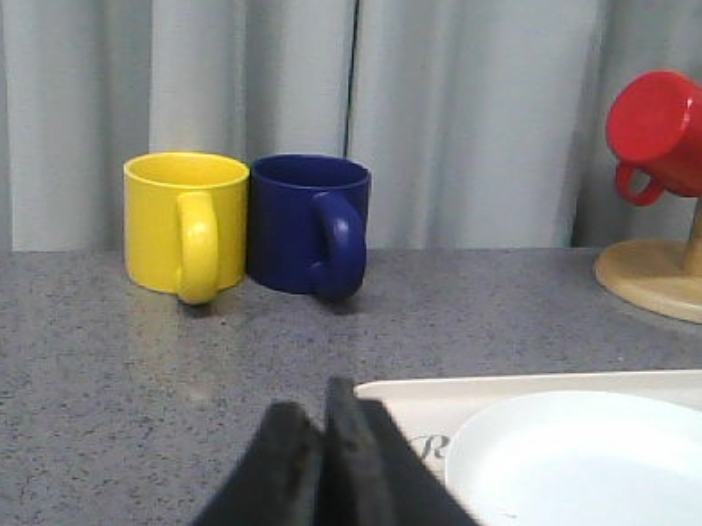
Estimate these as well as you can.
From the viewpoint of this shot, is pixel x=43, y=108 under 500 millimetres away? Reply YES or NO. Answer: NO
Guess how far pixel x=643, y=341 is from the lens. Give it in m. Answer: ~0.594 metres
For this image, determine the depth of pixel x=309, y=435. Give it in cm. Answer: ~11.1 centimetres
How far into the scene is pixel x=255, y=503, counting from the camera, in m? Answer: ~0.090 metres
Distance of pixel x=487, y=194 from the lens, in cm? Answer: ~72.8 centimetres
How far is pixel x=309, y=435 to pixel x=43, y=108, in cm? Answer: ~57.7 centimetres
